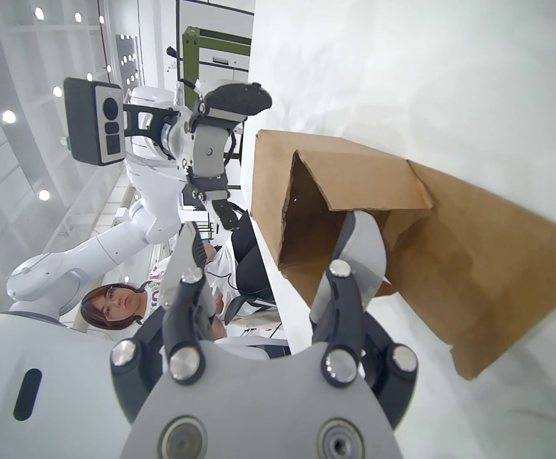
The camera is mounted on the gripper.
| the point at (476, 94) range from camera (mm) | 89 |
| the bigger panel seen at (478, 277) distance from lens (mm) | 92 |
| the point at (456, 375) z-depth (mm) | 100 |
